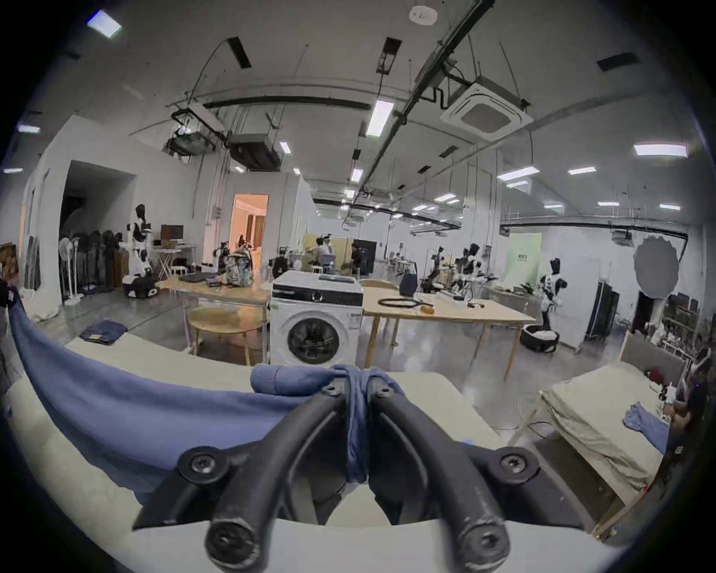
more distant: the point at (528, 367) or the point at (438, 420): the point at (528, 367)
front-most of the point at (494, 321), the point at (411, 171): the point at (494, 321)
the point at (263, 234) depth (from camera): 5.8m
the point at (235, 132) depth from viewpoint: 4.4m
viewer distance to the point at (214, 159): 4.4m
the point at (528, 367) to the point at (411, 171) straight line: 9.0m
